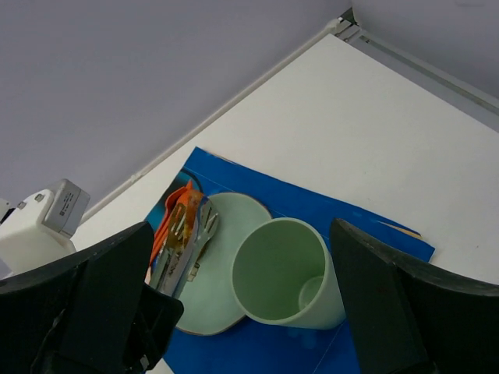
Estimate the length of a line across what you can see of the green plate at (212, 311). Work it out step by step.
Actual size: about 19.1 cm
Edge pixels: (203, 335), (243, 194)
Size in pixels = sqrt((243 - 203)^2 + (335 - 194)^2) = 147 px
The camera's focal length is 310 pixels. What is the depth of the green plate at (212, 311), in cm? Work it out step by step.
Distance = focal length * actual size / size in pixels = 310 * 19.1 / 147 = 40.3 cm
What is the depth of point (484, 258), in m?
0.288
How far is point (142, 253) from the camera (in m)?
0.138
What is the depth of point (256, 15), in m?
0.526
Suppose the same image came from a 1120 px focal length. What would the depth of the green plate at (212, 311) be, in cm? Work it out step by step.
Distance = focal length * actual size / size in pixels = 1120 * 19.1 / 147 = 145.5 cm
